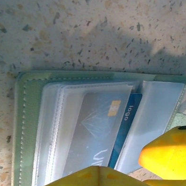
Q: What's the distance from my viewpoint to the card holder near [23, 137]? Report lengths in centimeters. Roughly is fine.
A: 9 cm.
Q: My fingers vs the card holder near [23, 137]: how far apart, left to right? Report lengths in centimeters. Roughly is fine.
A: Left by 4 cm.
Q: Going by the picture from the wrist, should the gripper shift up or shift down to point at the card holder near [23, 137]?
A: Up.
